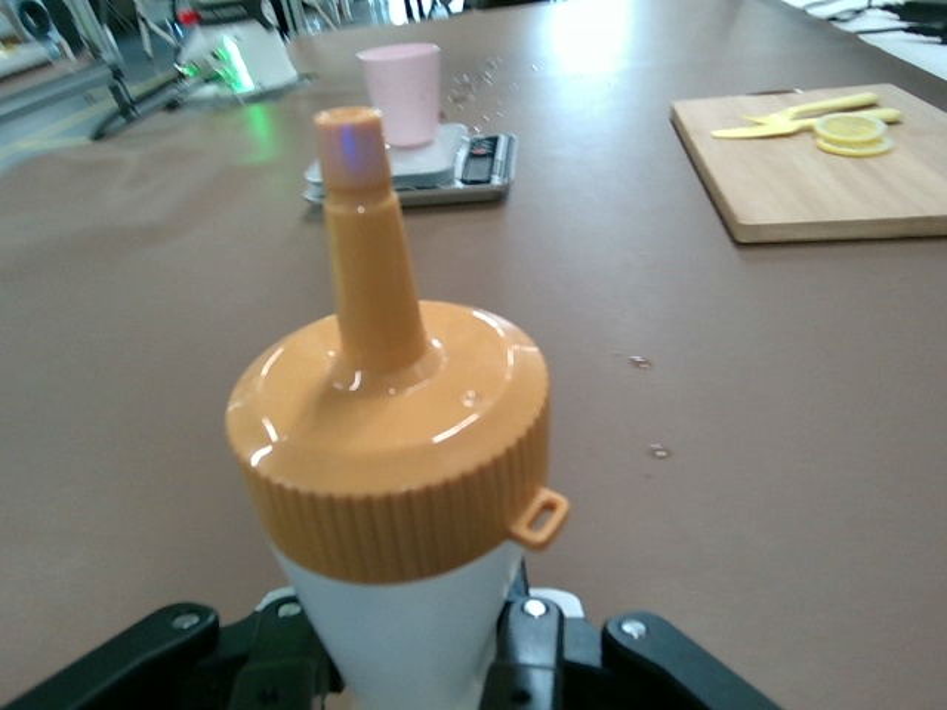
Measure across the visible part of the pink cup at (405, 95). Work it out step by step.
Physical size ≈ 6.6 cm
Endpoints: (370, 95), (438, 95)
Size in pixels = 438 − 370 = 68 px
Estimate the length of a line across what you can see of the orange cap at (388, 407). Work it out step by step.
Physical size ≈ 6.2 cm
Endpoints: (316, 119), (431, 575)
Size in pixels = √((431 − 316)² + (575 − 119)²) = 470 px
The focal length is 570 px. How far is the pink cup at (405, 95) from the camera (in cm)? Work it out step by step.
Distance from the camera = focal length × physical size / size in pixels = 570 × 6.6 / 68 = 55.3 cm
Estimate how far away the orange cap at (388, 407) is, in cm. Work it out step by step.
Distance from the camera = focal length × physical size / size in pixels = 570 × 6.2 / 470 = 7.5 cm
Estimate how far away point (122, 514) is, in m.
0.287
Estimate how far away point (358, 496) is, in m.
0.071
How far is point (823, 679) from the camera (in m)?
0.195
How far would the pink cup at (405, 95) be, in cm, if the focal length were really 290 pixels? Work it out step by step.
Distance from the camera = focal length × physical size / size in pixels = 290 × 6.6 / 68 = 28.1 cm
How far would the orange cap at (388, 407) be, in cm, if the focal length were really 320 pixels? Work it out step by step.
Distance from the camera = focal length × physical size / size in pixels = 320 × 6.2 / 470 = 4.2 cm
